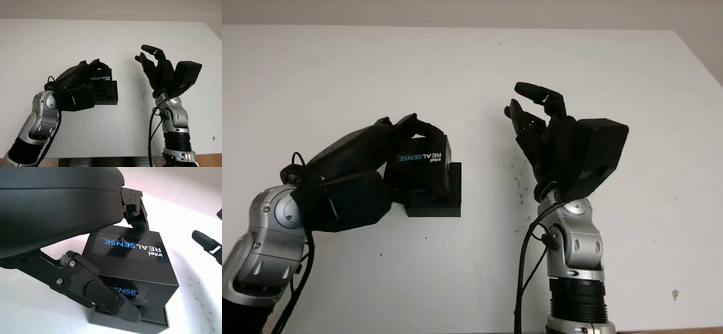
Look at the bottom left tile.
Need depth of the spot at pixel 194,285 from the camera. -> 26.3 cm.
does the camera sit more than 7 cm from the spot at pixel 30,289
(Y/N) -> Y.
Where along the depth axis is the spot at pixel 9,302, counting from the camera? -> 16.7 cm.
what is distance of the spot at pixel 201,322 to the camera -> 21.4 cm.
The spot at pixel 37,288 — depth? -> 18.5 cm.
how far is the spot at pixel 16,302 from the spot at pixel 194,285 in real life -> 29.7 cm.
